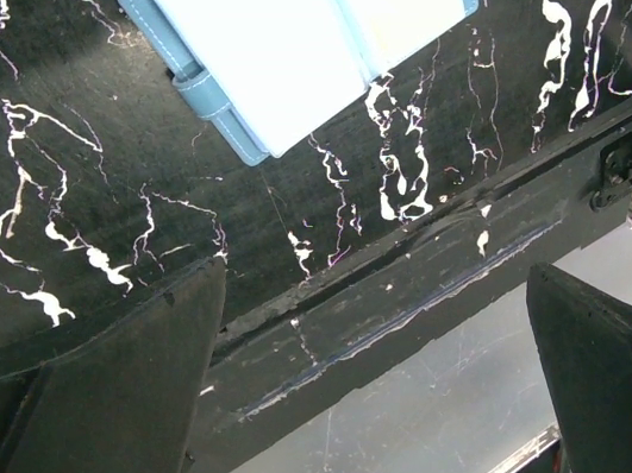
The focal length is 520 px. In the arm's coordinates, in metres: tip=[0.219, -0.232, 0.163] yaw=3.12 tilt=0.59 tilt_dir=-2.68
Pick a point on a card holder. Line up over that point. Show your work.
Card holder: at (283, 10)
Spot straight below the gripper: (233, 107)
Error right in the image ~ 0.030 m
Error up in the image ~ 0.040 m
Image right, in the arm's axes = (cos(yaw), sin(yaw)) = (cos(3.12), sin(3.12)) = (-1.000, 0.022)
Image up, in the arm's axes = (-sin(yaw), cos(yaw)) = (-0.022, -1.000)
Move = error right * image right + error up * image up = 0.030 * (-1.000, 0.022) + 0.040 * (-0.022, -1.000) = (-0.031, -0.039) m
Target = tip + move = (0.219, -0.232) + (-0.031, -0.039) = (0.188, -0.271) m
Distance to move = sqrt((-0.031)**2 + (-0.039)**2) = 0.050 m
Lined up before the move (within 0.02 m)? 0.050 >= 0.02, so no
